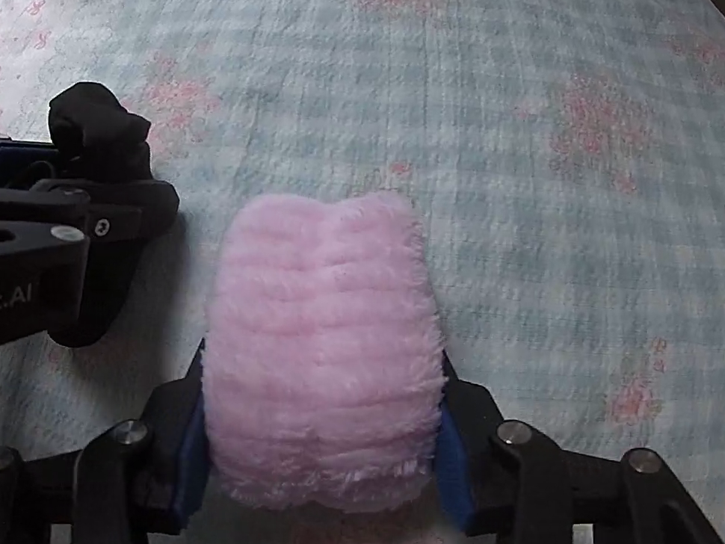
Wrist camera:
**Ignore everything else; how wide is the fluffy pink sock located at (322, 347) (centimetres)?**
5.1 cm

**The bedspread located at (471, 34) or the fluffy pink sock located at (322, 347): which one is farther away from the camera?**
the bedspread

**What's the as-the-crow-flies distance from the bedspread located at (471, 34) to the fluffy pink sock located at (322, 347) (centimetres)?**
15.0 cm

